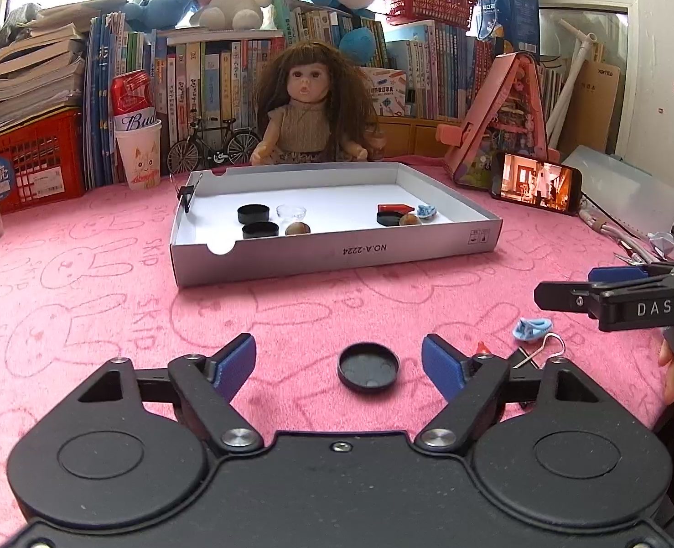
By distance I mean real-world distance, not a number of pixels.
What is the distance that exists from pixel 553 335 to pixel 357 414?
0.526 feet

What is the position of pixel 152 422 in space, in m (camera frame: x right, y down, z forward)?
(-0.040, 0.032, 0.061)

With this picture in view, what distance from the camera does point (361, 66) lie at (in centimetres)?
56.8

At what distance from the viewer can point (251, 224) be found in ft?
1.036

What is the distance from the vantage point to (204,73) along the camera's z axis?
48.7 centimetres

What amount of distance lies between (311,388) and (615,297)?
0.528ft

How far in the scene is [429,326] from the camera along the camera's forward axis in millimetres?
222

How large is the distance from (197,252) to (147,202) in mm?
251

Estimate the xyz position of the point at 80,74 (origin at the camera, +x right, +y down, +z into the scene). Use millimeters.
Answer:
(-419, -314, 360)

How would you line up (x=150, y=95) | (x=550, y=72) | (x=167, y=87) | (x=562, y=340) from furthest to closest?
(x=550, y=72), (x=167, y=87), (x=150, y=95), (x=562, y=340)

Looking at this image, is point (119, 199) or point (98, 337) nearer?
point (98, 337)

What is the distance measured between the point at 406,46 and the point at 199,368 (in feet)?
2.317

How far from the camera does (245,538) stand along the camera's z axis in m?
0.037

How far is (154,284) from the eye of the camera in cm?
24.2

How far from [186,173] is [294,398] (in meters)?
0.479

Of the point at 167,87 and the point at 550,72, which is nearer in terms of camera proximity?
the point at 167,87

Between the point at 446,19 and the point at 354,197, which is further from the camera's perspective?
the point at 446,19

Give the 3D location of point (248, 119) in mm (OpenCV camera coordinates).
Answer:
(-160, -275, 550)

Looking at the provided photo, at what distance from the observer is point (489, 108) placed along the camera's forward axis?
45.4cm

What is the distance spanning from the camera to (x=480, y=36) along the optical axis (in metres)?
0.661

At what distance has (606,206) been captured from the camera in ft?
1.582

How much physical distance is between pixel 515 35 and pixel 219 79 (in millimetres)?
709

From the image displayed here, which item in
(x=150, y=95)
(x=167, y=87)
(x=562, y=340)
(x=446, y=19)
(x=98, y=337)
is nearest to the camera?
(x=98, y=337)
